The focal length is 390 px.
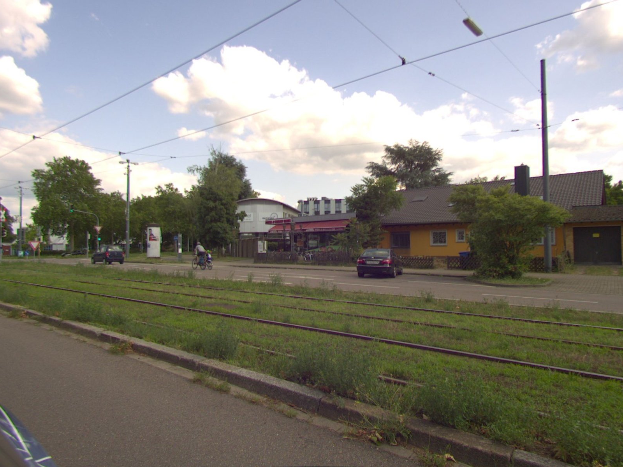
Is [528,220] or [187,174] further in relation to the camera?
[187,174]

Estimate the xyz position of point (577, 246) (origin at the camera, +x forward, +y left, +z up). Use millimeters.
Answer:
(23706, -16475, -780)

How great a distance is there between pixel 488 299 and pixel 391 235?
24.3 meters

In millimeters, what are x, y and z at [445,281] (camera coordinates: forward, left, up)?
(18427, -6396, -2211)

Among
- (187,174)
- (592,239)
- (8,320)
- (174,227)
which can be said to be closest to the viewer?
(8,320)

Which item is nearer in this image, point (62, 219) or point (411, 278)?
point (411, 278)

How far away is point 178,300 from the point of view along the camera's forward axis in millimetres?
10736

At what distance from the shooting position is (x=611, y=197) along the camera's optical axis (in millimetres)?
38075

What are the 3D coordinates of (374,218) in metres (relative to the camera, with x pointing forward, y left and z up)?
(31.42, -5.14, 1.22)

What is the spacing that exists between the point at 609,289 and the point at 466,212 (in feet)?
23.0

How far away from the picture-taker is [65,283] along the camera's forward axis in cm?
1663

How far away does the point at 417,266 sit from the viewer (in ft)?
82.0

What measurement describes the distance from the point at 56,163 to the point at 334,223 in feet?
217

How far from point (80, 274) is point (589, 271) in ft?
88.9

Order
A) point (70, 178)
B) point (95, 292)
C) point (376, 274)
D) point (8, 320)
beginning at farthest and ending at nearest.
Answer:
point (70, 178) > point (376, 274) > point (95, 292) > point (8, 320)

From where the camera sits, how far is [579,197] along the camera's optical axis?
2807cm

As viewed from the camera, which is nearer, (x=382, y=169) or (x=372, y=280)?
(x=372, y=280)

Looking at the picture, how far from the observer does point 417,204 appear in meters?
37.5

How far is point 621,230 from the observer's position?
2243 centimetres

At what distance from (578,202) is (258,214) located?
50125 millimetres

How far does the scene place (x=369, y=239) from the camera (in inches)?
1204

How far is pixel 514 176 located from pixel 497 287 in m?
19.9

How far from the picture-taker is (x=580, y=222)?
77.0 feet
